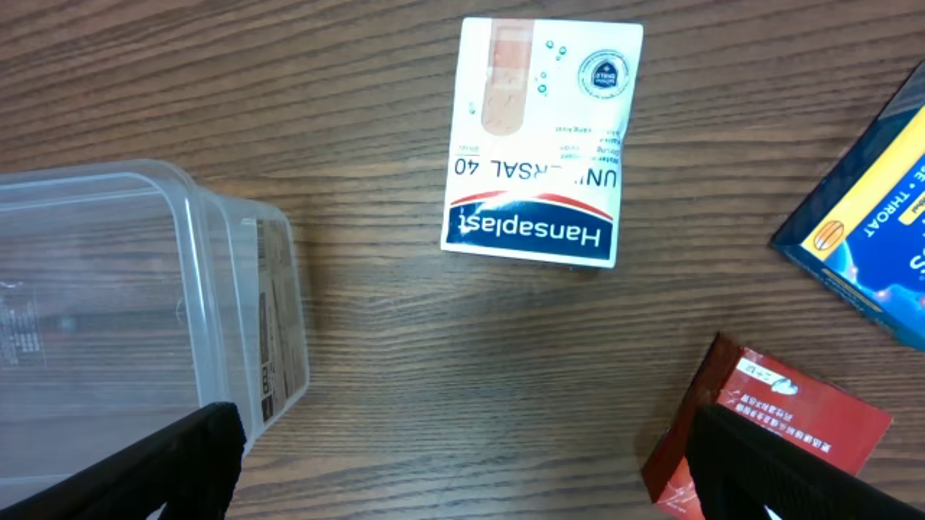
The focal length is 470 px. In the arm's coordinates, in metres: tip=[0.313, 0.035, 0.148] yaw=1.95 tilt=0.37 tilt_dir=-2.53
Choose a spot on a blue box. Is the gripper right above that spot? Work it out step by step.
Blue box: pixel (853, 233)
Where the gripper would land: (486, 303)
Offset right in the image ≈ 0.161 m
Offset up in the image ≈ 0.039 m
Image right, in the arm's axes = (cos(yaw), sin(yaw)) = (cos(1.95), sin(1.95)) = (-0.370, 0.929)
Image up, in the arm's axes = (-sin(yaw), cos(yaw)) = (-0.929, -0.370)
Move = offset right × image right + offset up × image up = 0.161 × (-0.370, 0.929) + 0.039 × (-0.929, -0.370) = (-0.096, 0.135) m
Target = tip + move = (0.313, 0.035) + (-0.096, 0.135) = (0.217, 0.170) m
Distance to move = √((-0.096)² + 0.135²) = 0.166 m
Lined up (within 0.02 m)? 0.166 ≥ 0.02, so no
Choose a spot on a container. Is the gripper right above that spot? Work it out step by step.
Container: pixel (152, 325)
Where the gripper would land: (486, 303)
Offset right in the image ≈ -0.198 m
Offset up in the image ≈ -0.018 m
Image right, in the arm's axes = (cos(yaw), sin(yaw)) = (cos(1.95), sin(1.95)) = (-0.370, 0.929)
Image up, in the arm's axes = (-sin(yaw), cos(yaw)) = (-0.929, -0.370)
Move = offset right × image right + offset up × image up = -0.198 × (-0.370, 0.929) + (-0.018) × (-0.929, -0.370) = (0.090, -0.177) m
Target = tip + move = (0.313, 0.035) + (0.090, -0.177) = (0.403, -0.142) m
Distance to move = √(0.090² + (-0.177)²) = 0.199 m
Lined up (within 0.02 m)? 0.199 ≥ 0.02, so no
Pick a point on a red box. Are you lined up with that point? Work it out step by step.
Red box: pixel (798, 406)
Where the gripper would land: (486, 303)
Offset right in the image ≈ 0.142 m
Offset up in the image ≈ -0.038 m
Image right, in the arm's axes = (cos(yaw), sin(yaw)) = (cos(1.95), sin(1.95)) = (-0.370, 0.929)
Image up, in the arm's axes = (-sin(yaw), cos(yaw)) = (-0.929, -0.370)
Move = offset right × image right + offset up × image up = 0.142 × (-0.370, 0.929) + (-0.038) × (-0.929, -0.370) = (-0.017, 0.146) m
Target = tip + move = (0.313, 0.035) + (-0.017, 0.146) = (0.296, 0.181) m
Distance to move = √((-0.017)² + 0.146²) = 0.147 m
Lined up (within 0.02 m)? 0.147 ≥ 0.02, so no
